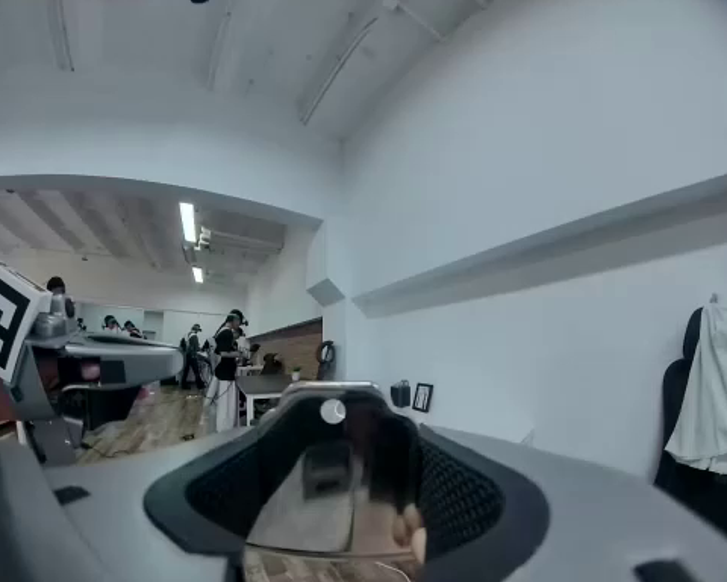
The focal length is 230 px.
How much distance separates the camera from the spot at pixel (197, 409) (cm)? 287.4 cm
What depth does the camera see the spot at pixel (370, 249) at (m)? 1.548 m
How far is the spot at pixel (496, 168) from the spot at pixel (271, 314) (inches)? 133.7 in
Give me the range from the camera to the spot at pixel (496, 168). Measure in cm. 87.7 cm
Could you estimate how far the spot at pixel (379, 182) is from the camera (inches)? 61.4 in
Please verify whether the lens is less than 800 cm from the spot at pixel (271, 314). Yes
